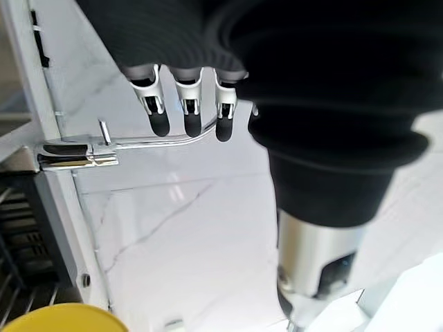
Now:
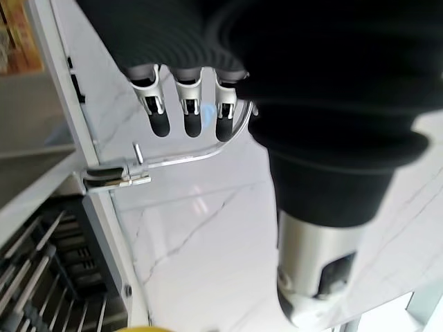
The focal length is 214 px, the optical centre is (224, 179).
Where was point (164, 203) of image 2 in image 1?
[134, 189]
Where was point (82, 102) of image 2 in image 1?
[46, 65]
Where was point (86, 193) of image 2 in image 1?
[40, 170]
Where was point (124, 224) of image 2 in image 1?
[87, 208]
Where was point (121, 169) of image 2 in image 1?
[85, 147]
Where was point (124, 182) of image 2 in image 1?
[87, 162]
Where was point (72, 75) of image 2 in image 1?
[35, 32]
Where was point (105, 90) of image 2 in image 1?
[74, 55]
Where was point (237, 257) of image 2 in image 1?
[207, 250]
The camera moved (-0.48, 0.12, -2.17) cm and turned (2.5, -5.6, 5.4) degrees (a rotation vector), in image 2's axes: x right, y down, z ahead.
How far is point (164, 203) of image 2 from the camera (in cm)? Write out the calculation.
In image 1: (134, 189)
Lens distortion: small
With the camera's turn undone = (134, 189) rotated by (-2.5, 5.6, -5.4) degrees = (159, 205)
Parallax in x = 159 − 164 = -5 px, too small to triangulate
Depth by eye ≈ 53.9 cm
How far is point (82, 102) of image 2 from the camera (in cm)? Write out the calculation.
In image 1: (46, 65)
Lens distortion: small
With the camera's turn undone = (46, 65) rotated by (-2.5, 5.6, -5.4) degrees = (73, 99)
Parallax in x = 73 − 82 = -9 px, too small to triangulate
Depth by eye ≈ 40.7 cm
